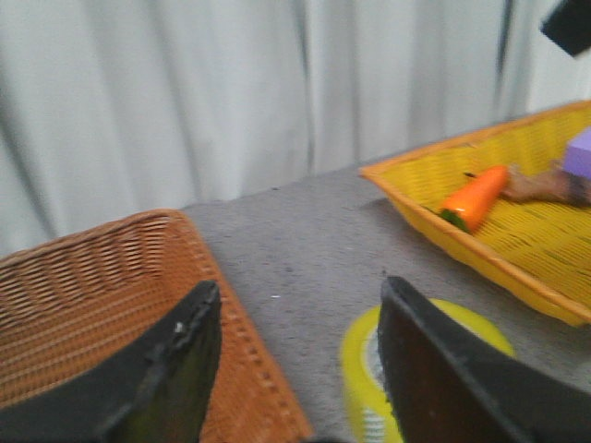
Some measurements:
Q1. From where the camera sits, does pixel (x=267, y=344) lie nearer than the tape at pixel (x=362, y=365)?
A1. No.

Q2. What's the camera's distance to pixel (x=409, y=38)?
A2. About 62.1 cm.

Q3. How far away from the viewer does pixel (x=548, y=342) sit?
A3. About 35.6 cm.

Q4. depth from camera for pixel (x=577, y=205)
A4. About 50.0 cm.

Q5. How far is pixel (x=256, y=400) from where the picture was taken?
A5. About 28.1 cm.

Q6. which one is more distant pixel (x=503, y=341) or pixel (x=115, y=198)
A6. Pixel (x=115, y=198).

